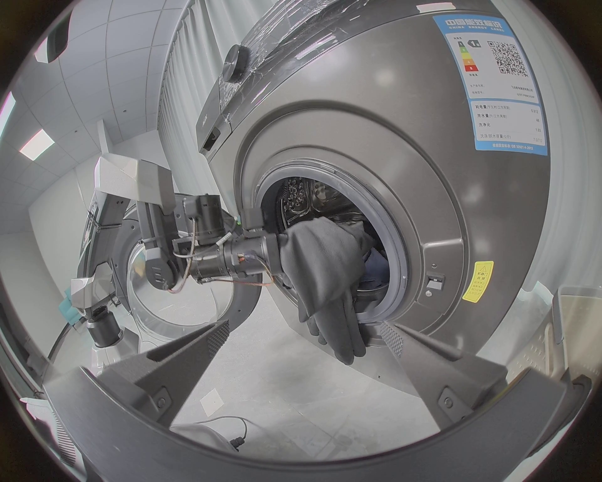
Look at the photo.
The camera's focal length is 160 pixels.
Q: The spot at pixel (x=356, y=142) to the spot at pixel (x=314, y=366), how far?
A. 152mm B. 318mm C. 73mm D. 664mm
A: D.
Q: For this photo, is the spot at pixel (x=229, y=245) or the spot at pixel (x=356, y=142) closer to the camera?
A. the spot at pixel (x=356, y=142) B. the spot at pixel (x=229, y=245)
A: A.
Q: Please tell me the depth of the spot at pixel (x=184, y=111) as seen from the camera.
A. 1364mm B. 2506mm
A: A.
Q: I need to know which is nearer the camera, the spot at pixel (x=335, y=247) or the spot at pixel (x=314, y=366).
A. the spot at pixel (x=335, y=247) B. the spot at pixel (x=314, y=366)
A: A.
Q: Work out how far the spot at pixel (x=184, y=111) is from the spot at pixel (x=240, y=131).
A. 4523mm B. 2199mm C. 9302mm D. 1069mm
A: B.
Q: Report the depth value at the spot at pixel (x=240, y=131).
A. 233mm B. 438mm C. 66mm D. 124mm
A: A.
